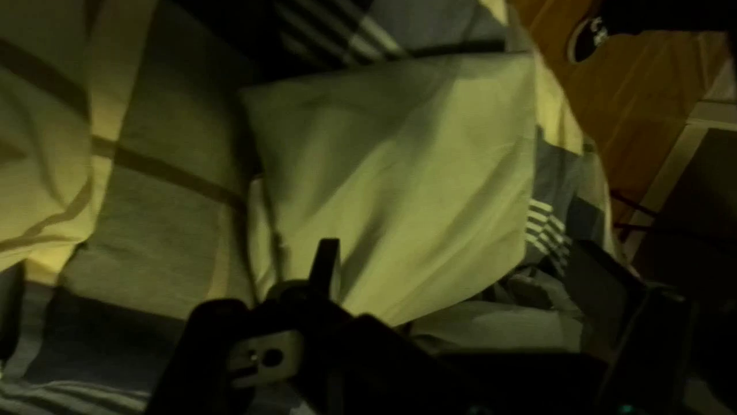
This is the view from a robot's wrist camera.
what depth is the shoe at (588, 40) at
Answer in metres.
1.439 metres
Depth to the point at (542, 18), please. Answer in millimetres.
1318 millimetres
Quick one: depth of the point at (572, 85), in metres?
1.528 metres
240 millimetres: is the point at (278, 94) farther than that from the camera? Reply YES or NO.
NO
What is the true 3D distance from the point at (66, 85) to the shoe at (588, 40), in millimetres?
1628 millimetres
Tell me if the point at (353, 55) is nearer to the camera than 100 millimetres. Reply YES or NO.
NO
